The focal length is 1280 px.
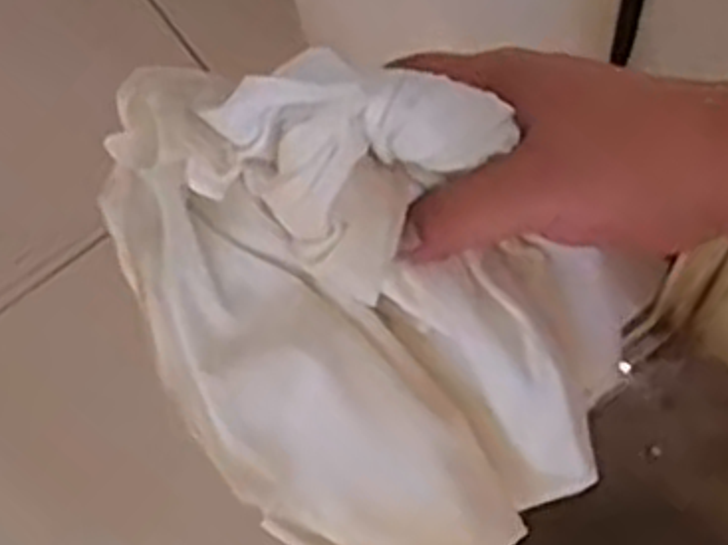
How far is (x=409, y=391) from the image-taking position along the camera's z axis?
1.413 ft

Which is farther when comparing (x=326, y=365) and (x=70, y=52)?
(x=70, y=52)

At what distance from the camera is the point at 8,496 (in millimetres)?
1747

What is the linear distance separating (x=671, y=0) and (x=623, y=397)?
0.49 metres

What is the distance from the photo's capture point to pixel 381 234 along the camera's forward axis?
1.332ft

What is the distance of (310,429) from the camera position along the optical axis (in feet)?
1.41

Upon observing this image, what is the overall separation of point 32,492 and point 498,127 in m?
1.48

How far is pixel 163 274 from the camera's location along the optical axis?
43.7 cm

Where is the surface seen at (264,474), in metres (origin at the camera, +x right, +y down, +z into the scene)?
(-0.034, 0.069, 0.434)

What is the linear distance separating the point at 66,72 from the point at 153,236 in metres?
1.35

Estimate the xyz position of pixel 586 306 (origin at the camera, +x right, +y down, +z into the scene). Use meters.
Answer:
(0.077, 0.012, 0.441)

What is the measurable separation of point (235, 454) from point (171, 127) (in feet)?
0.36

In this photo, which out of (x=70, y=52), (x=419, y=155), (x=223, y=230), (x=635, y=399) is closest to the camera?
(x=419, y=155)

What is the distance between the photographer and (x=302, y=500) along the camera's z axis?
442 millimetres

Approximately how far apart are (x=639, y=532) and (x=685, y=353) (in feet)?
0.64

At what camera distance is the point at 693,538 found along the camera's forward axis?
50.51 inches

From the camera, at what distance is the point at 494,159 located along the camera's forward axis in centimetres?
40.8

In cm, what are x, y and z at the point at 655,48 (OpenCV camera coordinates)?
(23.7, -18.2, 103.6)

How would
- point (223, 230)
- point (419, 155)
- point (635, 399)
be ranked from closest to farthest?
point (419, 155)
point (223, 230)
point (635, 399)

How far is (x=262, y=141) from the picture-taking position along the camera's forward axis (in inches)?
16.00

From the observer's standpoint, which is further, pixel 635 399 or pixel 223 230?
pixel 635 399

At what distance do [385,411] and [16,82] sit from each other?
56.44 inches

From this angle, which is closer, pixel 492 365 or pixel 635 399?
pixel 492 365
